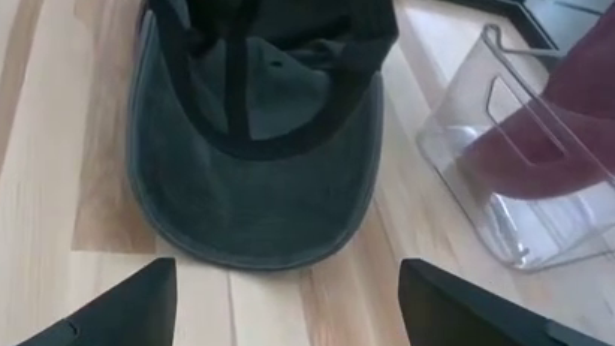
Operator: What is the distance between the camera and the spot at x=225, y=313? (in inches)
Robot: About 10 in.
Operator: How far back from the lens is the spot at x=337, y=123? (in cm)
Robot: About 33 cm.
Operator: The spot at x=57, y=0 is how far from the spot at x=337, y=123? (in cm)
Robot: About 25 cm.
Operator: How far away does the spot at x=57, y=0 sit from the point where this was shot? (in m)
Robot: About 0.37 m.
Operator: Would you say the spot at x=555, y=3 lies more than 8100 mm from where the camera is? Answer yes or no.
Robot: No.
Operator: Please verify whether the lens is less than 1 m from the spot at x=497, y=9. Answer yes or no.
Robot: Yes.
